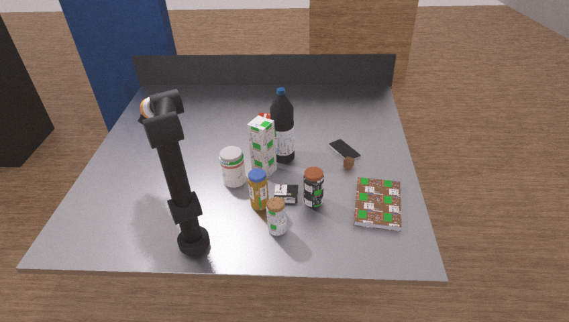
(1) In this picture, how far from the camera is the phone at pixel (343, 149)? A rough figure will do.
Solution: 165 cm.
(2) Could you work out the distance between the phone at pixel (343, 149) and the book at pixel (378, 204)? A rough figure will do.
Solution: 34 cm.
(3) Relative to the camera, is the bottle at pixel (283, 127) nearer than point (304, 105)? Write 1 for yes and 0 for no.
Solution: 1
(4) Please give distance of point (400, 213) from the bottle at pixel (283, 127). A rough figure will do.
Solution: 52 cm.
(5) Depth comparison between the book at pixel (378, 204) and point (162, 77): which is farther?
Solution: Point (162, 77).
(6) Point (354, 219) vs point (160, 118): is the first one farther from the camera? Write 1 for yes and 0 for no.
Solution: 1
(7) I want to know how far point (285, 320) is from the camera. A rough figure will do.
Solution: 195 cm.
